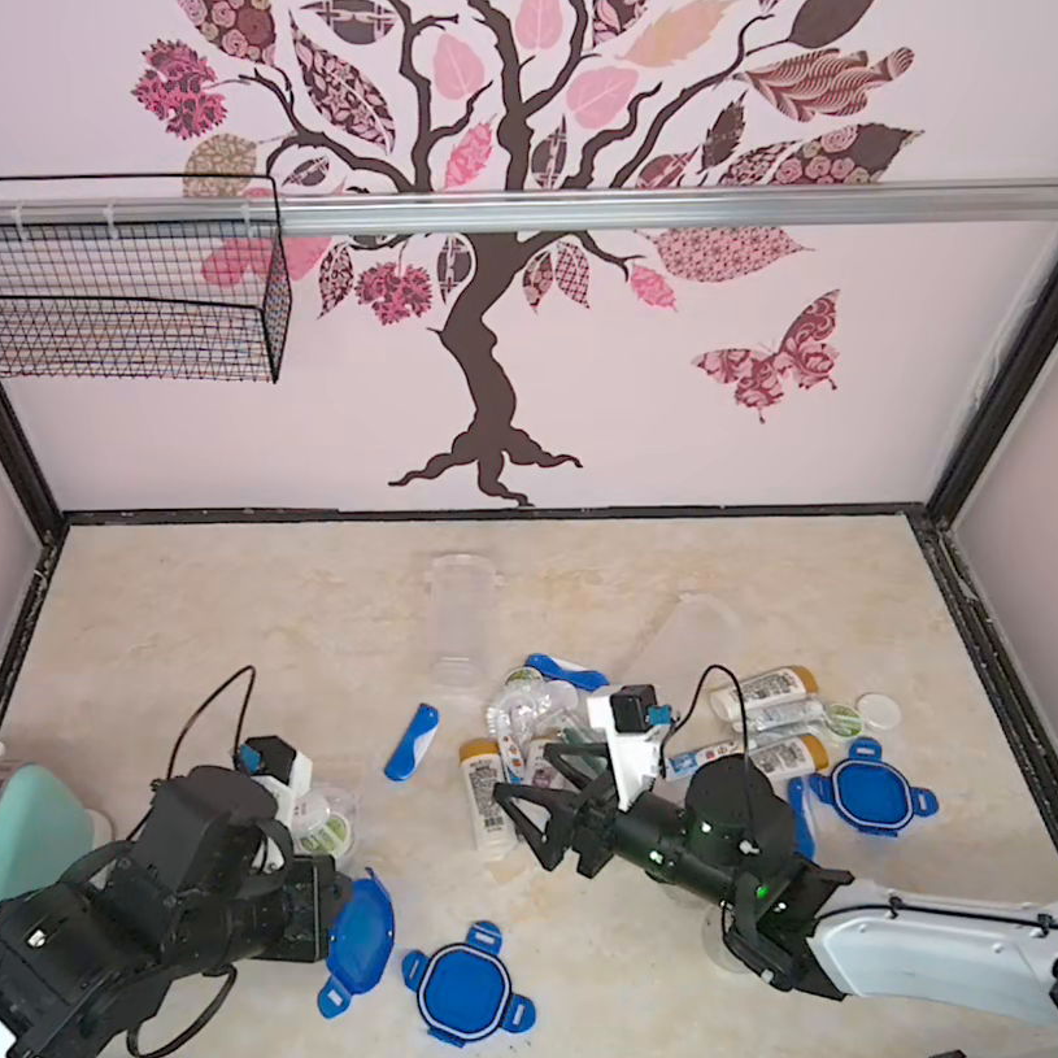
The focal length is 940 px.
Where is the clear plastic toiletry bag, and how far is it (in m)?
(527, 708), 1.020 m
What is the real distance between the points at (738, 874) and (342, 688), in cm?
51.6
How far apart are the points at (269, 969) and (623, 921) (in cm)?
40.5
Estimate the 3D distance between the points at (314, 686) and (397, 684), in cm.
9.5
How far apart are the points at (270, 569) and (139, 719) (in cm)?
25.1
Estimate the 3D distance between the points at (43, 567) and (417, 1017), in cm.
78.1
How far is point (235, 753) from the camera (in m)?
0.628
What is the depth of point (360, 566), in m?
1.194
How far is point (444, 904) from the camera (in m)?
0.918
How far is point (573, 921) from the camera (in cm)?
89.9
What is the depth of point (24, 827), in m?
0.765
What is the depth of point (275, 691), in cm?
107.5
